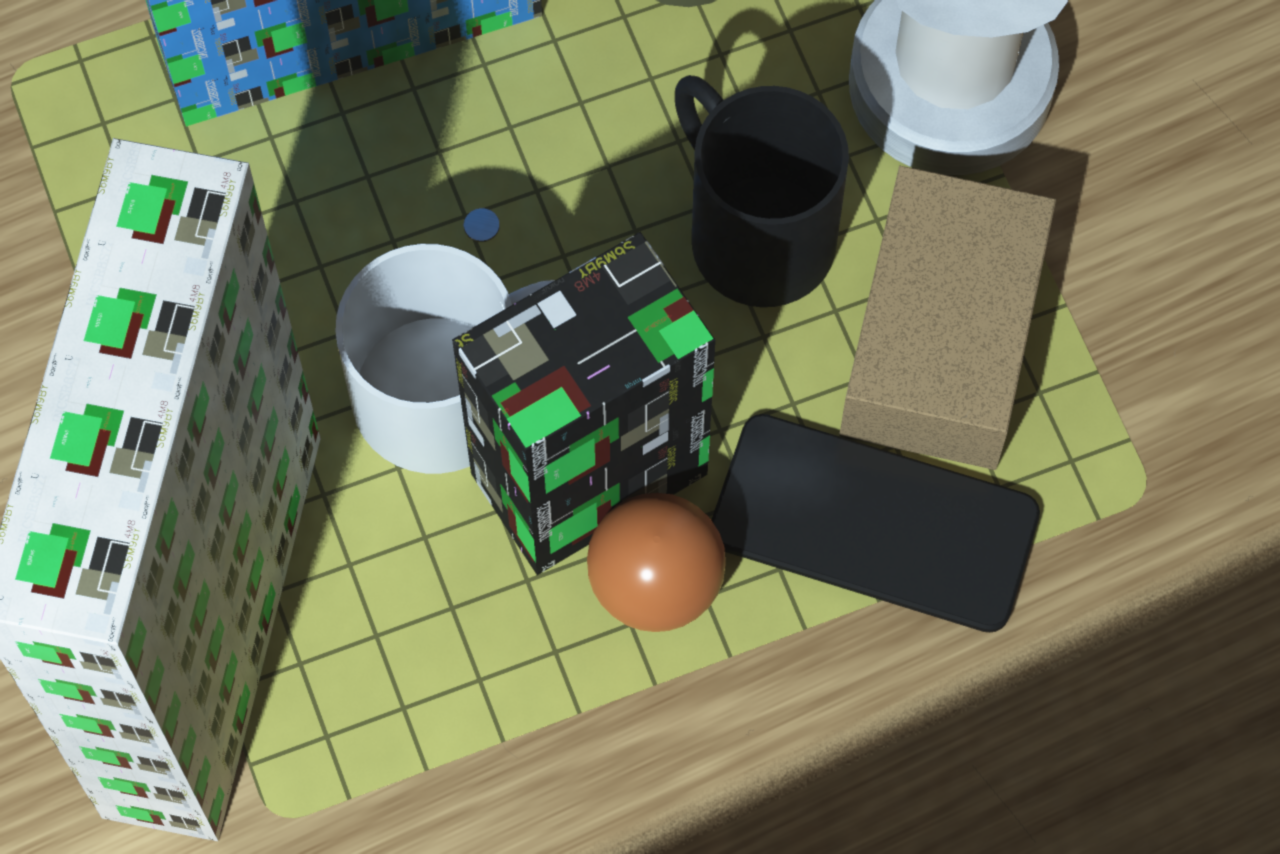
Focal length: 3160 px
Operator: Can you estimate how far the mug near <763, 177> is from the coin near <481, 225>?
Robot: Roughly 15 cm in a straight line.
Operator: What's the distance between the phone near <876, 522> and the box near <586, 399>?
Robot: 22 cm or so.
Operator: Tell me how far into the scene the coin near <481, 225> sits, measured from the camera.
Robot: Estimated at 162 cm.
